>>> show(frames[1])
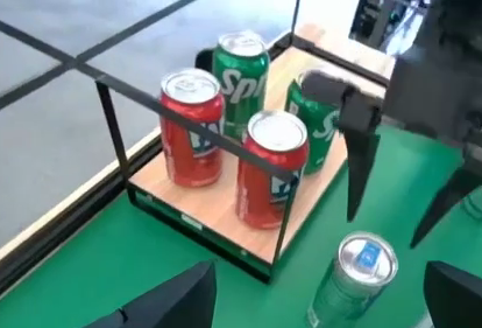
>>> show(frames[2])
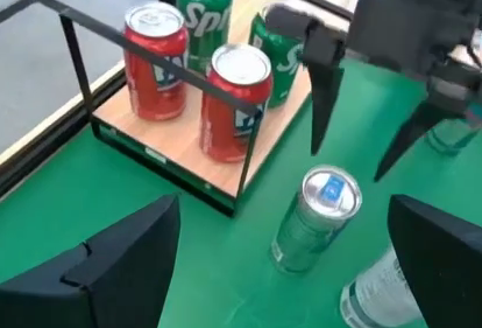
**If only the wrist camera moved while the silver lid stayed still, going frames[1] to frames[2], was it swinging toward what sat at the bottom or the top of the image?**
the bottom

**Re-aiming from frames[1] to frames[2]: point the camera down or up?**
down

